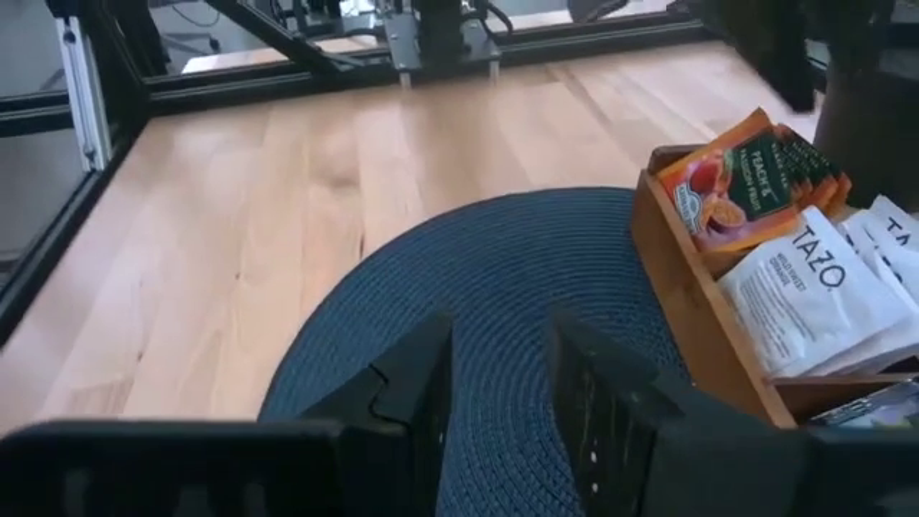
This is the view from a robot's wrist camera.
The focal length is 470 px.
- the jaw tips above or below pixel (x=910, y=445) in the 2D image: above
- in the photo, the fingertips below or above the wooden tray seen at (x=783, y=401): above
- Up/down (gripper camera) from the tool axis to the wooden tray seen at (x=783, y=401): down
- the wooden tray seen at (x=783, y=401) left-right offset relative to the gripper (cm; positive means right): +12.6
